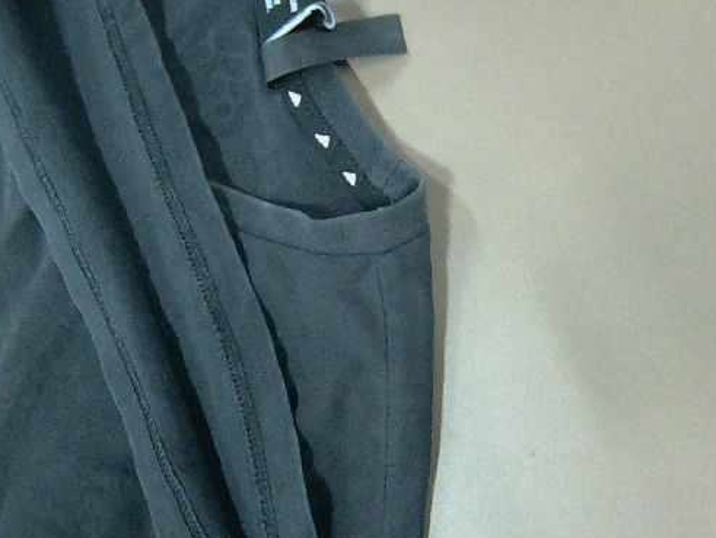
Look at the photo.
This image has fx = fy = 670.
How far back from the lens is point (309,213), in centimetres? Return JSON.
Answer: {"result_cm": 25.3}
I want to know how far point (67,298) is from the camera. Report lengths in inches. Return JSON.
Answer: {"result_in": 11.1}
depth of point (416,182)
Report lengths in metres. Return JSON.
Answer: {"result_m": 0.239}
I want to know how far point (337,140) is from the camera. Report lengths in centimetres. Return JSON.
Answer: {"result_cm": 25.2}
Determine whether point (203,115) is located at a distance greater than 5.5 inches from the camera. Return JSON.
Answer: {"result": true}
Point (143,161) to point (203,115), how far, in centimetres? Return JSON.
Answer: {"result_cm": 3.0}
